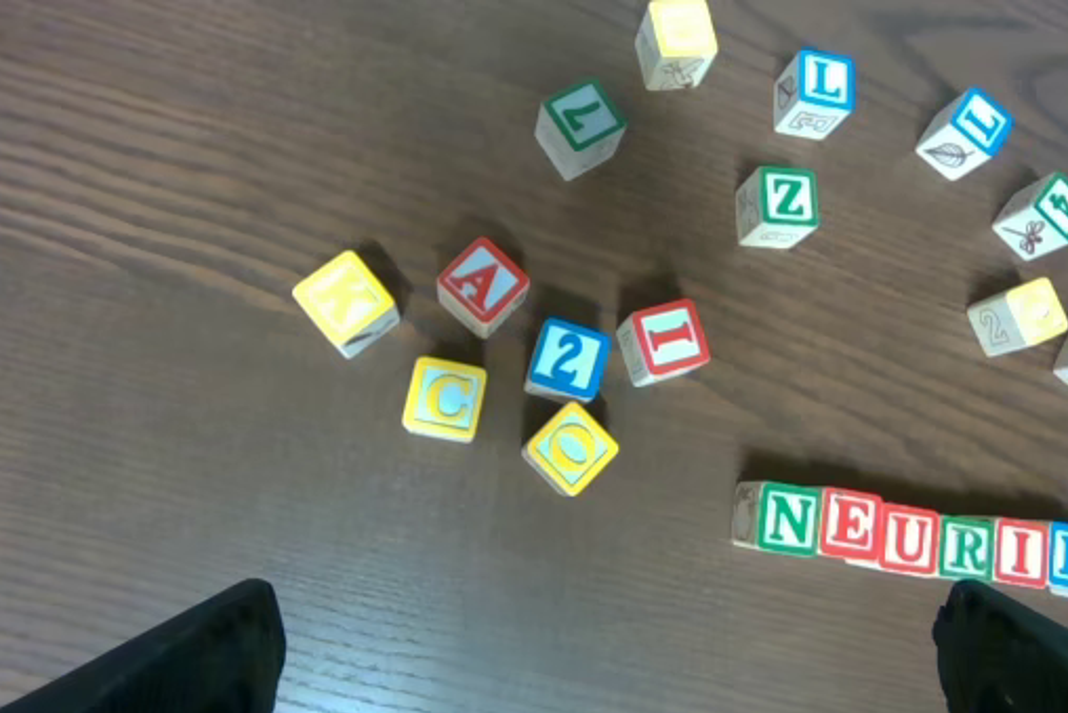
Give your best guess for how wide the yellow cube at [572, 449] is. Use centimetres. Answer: 3.2
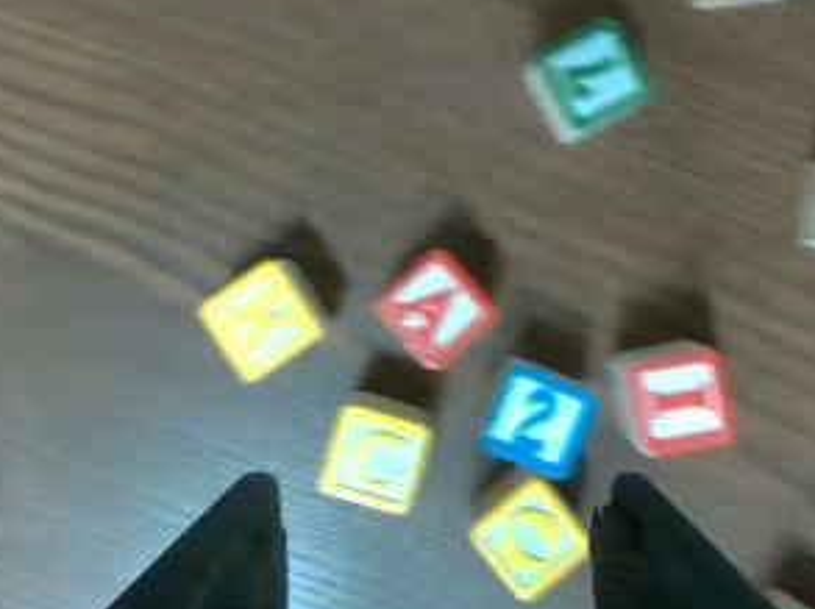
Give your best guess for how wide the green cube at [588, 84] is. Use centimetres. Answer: 3.6
